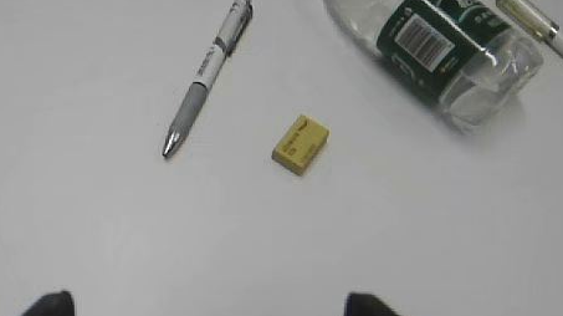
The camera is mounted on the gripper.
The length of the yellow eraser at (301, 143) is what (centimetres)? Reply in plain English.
Taking its longest dimension, the yellow eraser at (301, 143) measures about 3.5 centimetres.
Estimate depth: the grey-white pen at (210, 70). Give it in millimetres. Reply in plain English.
Relative to the camera, the grey-white pen at (210, 70) sits at a depth of 396 millimetres.
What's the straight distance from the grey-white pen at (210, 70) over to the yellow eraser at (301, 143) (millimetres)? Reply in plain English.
Going straight from the grey-white pen at (210, 70) to the yellow eraser at (301, 143) covers 78 millimetres.
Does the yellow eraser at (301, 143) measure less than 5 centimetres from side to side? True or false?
true
